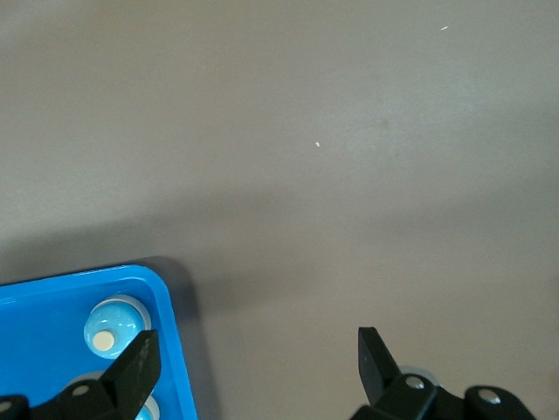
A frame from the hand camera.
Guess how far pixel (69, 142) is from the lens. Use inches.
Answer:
I'd say 13.8in.
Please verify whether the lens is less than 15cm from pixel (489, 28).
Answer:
No.
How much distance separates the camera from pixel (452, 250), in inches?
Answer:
14.1in from the camera.
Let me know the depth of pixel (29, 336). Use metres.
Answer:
Approximately 0.374m.
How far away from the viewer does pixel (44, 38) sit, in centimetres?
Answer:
The camera is 33.6cm from pixel (44, 38).
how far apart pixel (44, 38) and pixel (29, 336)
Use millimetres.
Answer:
I'd say 319mm.
